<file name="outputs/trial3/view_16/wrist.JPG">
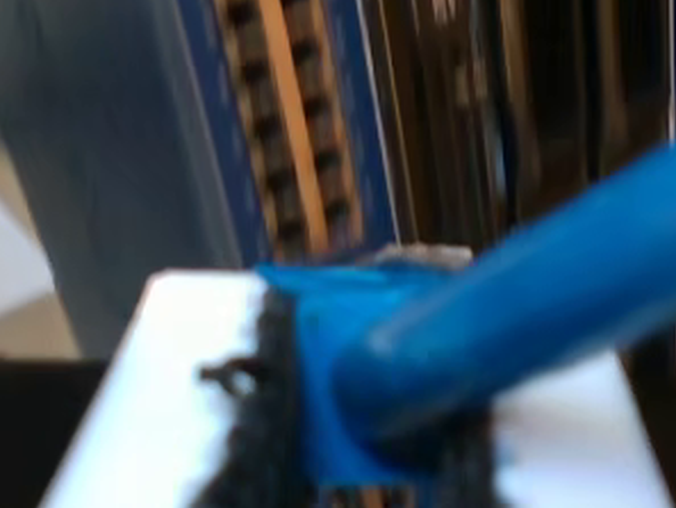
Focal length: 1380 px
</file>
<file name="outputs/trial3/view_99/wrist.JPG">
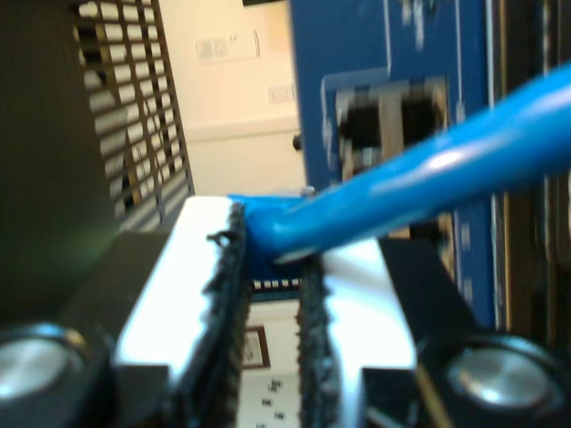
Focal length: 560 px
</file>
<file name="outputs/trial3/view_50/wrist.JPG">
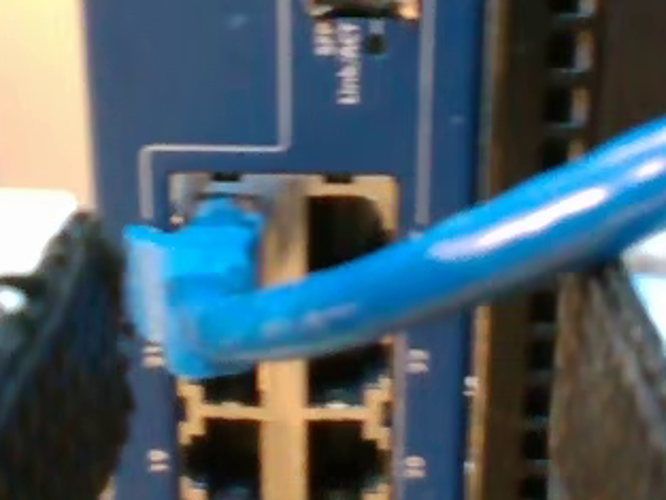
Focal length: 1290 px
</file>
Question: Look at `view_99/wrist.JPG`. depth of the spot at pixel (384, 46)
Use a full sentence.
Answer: The camera is separated from the spot at pixel (384, 46) by 0.133 m.

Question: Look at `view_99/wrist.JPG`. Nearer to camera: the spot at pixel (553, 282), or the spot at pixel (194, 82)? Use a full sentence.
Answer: For the spot at pixel (553, 282) versus the spot at pixel (194, 82), closer to the camera is the spot at pixel (553, 282).

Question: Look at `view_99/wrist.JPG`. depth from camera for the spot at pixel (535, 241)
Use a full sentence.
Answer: The distance between the lens and the spot at pixel (535, 241) is 0.138 m.

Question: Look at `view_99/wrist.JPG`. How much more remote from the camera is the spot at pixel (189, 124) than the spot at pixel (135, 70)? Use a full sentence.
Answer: How much farther the spot at pixel (189, 124) is than the spot at pixel (135, 70) from the camera: 1.692 m.

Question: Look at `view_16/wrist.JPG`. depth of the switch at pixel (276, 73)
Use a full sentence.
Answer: Seen from the camera, the switch at pixel (276, 73) lies at a depth of 0.325 m.

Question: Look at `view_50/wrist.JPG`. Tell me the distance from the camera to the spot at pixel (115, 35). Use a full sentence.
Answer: Seen from the camera, the spot at pixel (115, 35) lies at a depth of 0.147 m.

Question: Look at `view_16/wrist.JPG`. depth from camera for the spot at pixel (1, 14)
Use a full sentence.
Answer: The camera's distance to the spot at pixel (1, 14) comes out to 0.460 m.

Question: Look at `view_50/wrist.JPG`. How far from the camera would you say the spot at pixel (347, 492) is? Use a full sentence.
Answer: Relative to the camera, the spot at pixel (347, 492) sits at a depth of 0.174 m.

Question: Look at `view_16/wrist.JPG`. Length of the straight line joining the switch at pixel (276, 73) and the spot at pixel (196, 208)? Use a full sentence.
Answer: The distance from the switch at pixel (276, 73) to the spot at pixel (196, 208) is 0.043 m.

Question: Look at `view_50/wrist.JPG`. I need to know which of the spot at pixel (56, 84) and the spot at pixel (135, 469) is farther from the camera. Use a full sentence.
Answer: Of the spot at pixel (56, 84) and the spot at pixel (135, 469), the camera is farther from the spot at pixel (56, 84).

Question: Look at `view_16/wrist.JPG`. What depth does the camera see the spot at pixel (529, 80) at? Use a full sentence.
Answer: From the lens, the spot at pixel (529, 80) is about 0.355 m away.

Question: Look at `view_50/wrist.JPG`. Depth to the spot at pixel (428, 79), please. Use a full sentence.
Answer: The range from the camera to the spot at pixel (428, 79) is 0.147 m.

